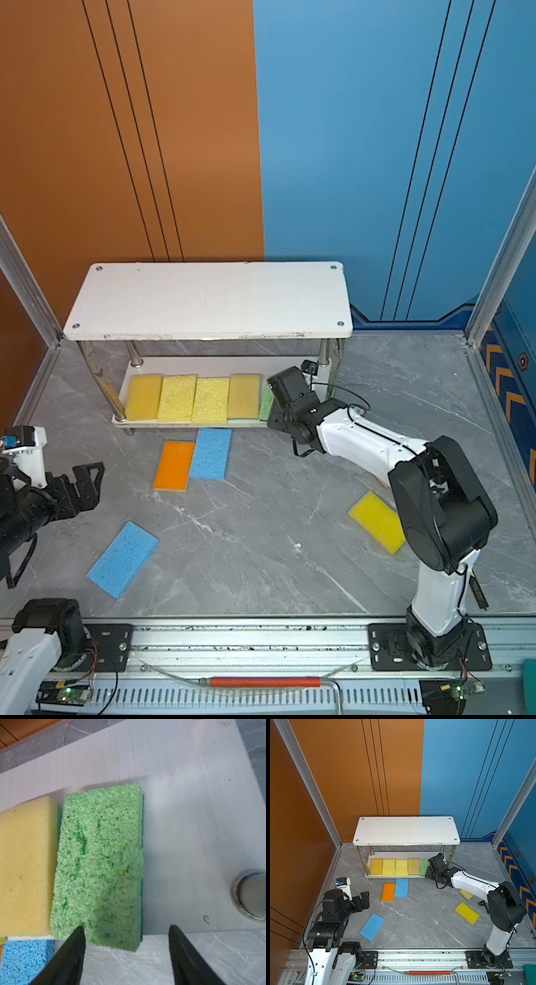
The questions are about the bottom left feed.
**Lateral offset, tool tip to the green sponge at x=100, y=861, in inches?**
left: 0.8 in

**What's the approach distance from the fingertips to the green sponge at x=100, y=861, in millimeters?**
40 mm

